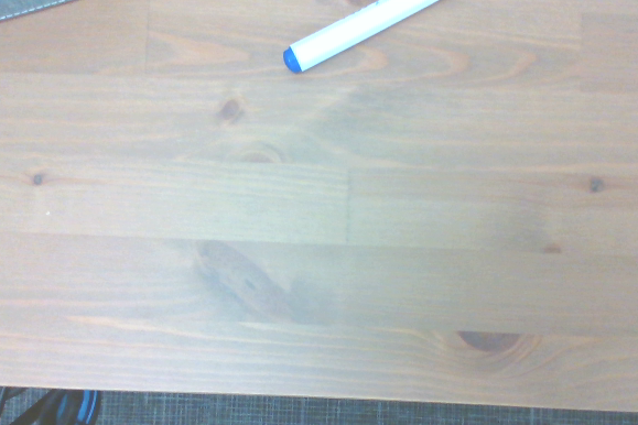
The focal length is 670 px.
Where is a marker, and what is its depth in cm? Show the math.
Position in the image: (371, 23)
Edges: (371, 4), (384, 29)
Size in the image = √((384 − 371)² + (29 − 4)²) = 28 px
True size ≈ 1.6 cm
Depth = focal length × true size / size in the image = 670 × 1.6 / 28 = 38.3 cm
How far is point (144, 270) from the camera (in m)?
0.385
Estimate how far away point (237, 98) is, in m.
0.390
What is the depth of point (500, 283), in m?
0.387
